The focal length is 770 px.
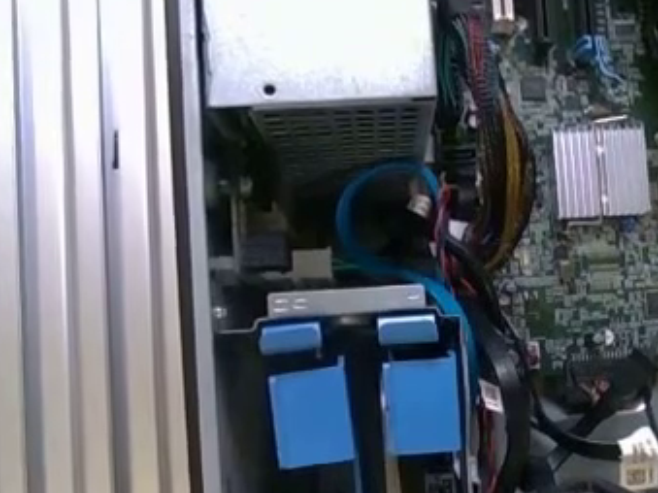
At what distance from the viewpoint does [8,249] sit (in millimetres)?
385

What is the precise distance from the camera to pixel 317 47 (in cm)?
21.6

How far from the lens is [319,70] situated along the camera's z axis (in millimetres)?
215

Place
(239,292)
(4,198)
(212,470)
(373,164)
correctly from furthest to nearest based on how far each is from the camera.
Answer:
(4,198) > (373,164) > (239,292) > (212,470)

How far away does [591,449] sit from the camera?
322 mm

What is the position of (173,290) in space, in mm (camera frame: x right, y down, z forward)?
(-72, 21, 378)

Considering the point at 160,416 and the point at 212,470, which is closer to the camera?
the point at 212,470

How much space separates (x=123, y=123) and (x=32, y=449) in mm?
160

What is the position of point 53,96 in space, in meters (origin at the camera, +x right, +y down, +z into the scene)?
(-0.130, -0.071, 0.395)

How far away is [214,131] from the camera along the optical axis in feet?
0.749

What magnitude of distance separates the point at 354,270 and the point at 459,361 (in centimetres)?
7.7

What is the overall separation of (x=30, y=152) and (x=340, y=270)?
0.631 feet

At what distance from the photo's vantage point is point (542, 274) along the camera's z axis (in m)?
0.345

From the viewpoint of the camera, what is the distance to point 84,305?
1.243 feet

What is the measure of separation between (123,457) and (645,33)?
0.317 m

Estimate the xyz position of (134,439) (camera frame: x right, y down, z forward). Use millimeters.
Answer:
(-90, 91, 368)

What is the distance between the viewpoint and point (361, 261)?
0.916 feet

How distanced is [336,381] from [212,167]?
0.228 ft

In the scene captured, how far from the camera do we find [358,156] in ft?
0.874

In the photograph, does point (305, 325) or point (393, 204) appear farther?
point (393, 204)

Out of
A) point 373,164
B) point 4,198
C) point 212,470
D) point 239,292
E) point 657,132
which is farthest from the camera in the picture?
point 4,198

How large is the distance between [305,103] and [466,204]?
0.427 feet
